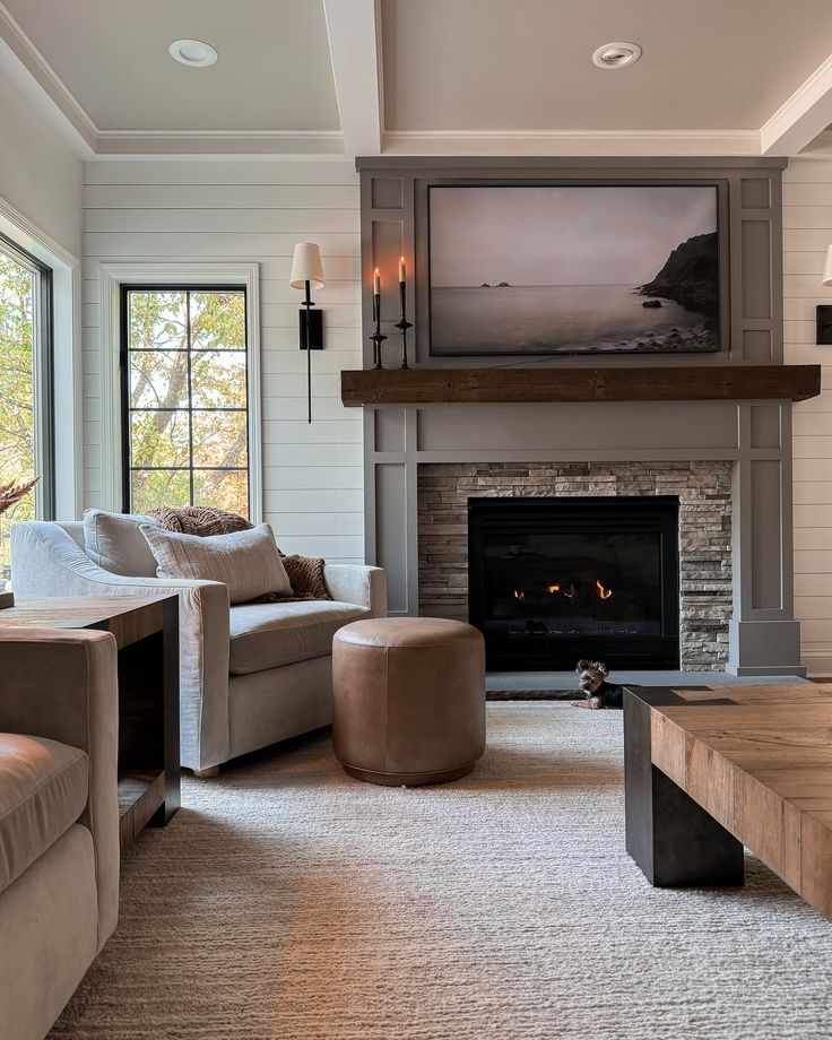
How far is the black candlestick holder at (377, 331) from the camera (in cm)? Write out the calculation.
Edge pixels: (373, 294), (381, 369)
Physical span ≈ 36.2 cm
Span in pixels = √((381 − 373)² + (369 − 294)²) = 75 px
Focal length ≈ 760 px
Depth = focal length × physical span ÷ span in pixels = 760 × 36.2 ÷ 75 = 366.8 cm
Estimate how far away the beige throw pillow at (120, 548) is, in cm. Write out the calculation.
Edge pixels: (83, 526), (158, 526)
Physical span ≈ 26.0 cm
Span in pixels = 158 − 83 = 75 px
Depth = focal length × physical span ÷ span in pixels = 760 × 26.0 ÷ 75 = 263.5 cm
